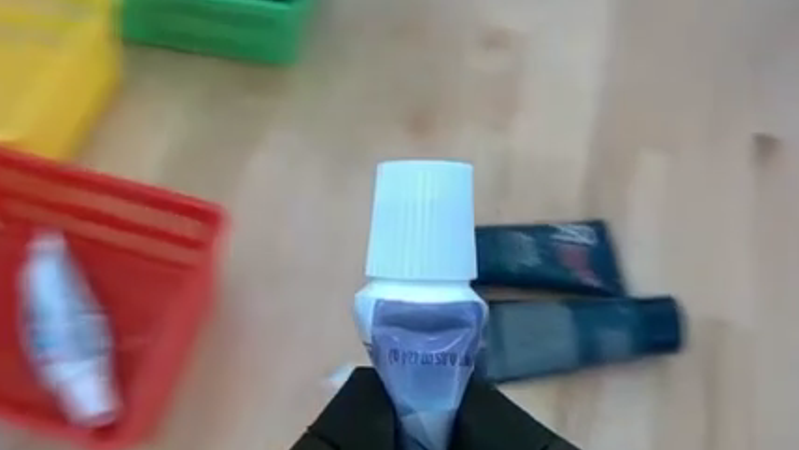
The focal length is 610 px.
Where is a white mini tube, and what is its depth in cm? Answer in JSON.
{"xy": [66, 331], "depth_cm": 27.5}
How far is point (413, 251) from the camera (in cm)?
8.6
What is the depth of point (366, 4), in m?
0.405
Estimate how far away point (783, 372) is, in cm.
29.0
